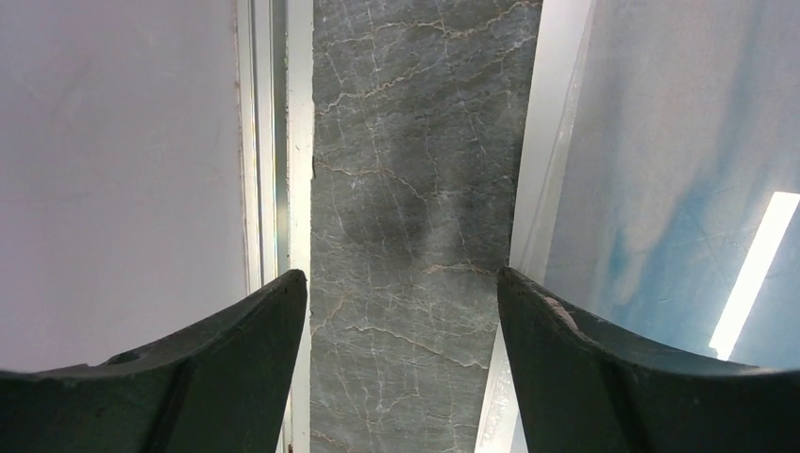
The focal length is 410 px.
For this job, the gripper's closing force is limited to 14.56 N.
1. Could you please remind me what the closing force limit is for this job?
The closing force limit is 14.56 N.
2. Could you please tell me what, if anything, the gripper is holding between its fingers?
Nothing; the gripper is open.
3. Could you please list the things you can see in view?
Dark gripper fingers, grey marbled surface, two pale-edged panels
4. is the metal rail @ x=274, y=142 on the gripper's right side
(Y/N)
N
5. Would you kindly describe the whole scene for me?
The camera looks onto a dark grey surface with pale, marble-like veins. A plain pale panel with light strips along its edge lies on the left, and a glossy bluish-grey panel with a pale border and a bright reflection lies on the right. Two dark gripper fingers reach in from the bottom of the view.
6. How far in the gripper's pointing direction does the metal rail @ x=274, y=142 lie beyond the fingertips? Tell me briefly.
The approach depth from the fingertips to the metal rail @ x=274, y=142 is about 7.6 centimetres.
